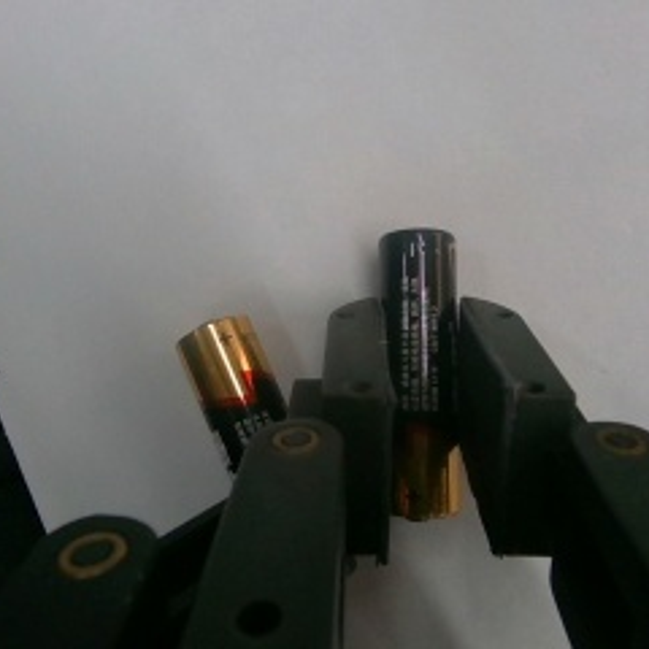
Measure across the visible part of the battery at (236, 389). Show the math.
Actual size ≈ 1.4 cm
Edges: (200, 405), (275, 373)
Apparent size = sqrt((275 - 200)^2 + (405 - 373)^2) = 82 px
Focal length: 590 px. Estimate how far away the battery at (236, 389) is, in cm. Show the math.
Distance = focal length * actual size / apparent size = 590 * 1.4 / 82 = 10.1 cm
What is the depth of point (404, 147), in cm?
12.0
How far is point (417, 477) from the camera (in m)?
0.088
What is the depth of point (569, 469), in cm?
7.1
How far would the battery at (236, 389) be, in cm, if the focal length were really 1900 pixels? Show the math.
Distance = focal length * actual size / apparent size = 1900 * 1.4 / 82 = 32.4 cm
